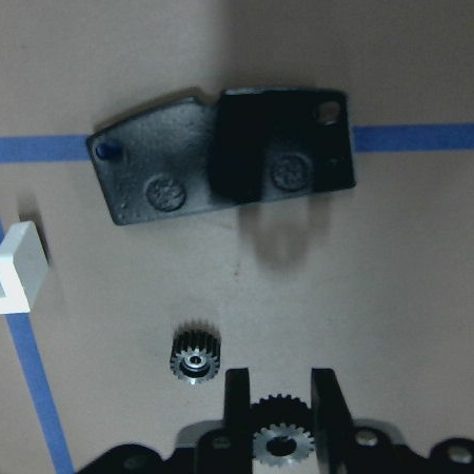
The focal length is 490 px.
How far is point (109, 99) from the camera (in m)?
0.17
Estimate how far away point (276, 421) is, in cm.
14.9
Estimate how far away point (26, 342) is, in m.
0.21
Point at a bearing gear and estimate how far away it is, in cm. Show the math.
Pixel: (195, 350)
Endpoints: (194, 330), (194, 383)
Size in the image = 383 − 330 = 53 px
Actual size ≈ 2.3 cm
Depth = focal length × actual size ÷ size in the image = 490 × 2.3 ÷ 53 = 21.3 cm
